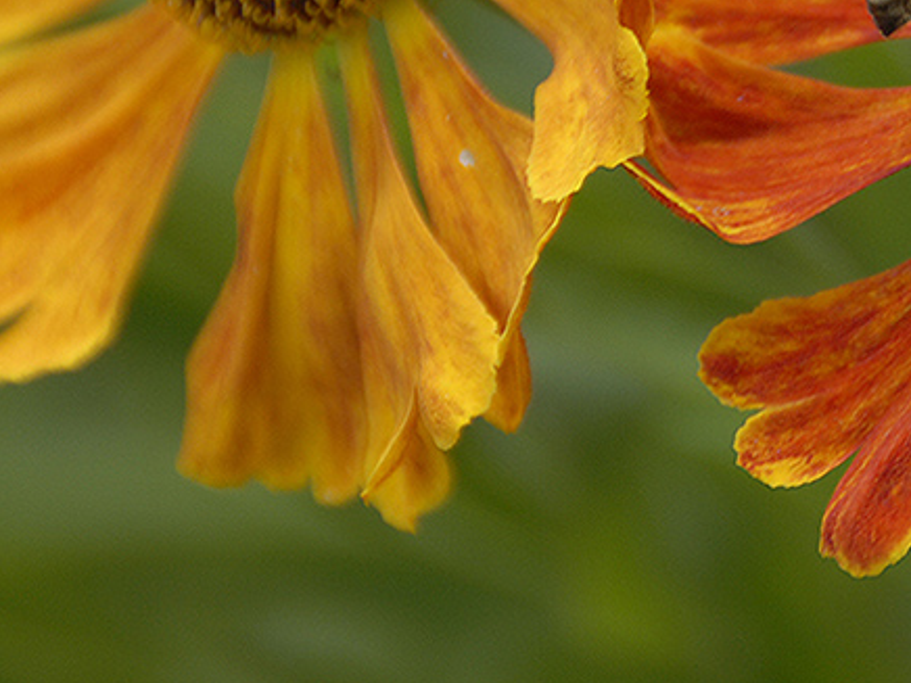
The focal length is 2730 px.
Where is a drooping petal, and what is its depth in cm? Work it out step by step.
Pixel: (410, 312)
Opposite edges: (360, 32), (431, 504)
Apparent size = sqrt((431 - 360)**2 + (504 - 32)**2) = 477 px
Physical size ~ 2.1 cm
Depth = focal length * physical size / apparent size = 2730 * 2.1 / 477 = 12.0 cm
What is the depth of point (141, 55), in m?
0.140
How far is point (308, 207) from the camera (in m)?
0.132
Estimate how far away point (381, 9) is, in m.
0.130
